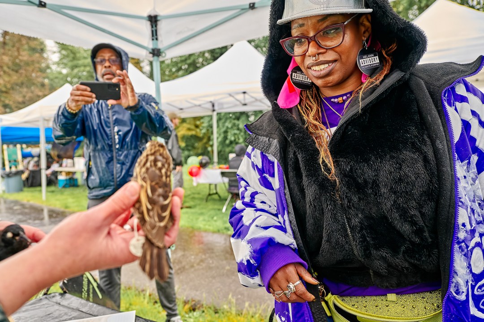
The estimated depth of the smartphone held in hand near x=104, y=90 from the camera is 1.28m.
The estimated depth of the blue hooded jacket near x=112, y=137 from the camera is 1.38m.
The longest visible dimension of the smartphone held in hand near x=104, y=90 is 0.14m.
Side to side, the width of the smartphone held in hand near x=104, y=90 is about 0.06m.
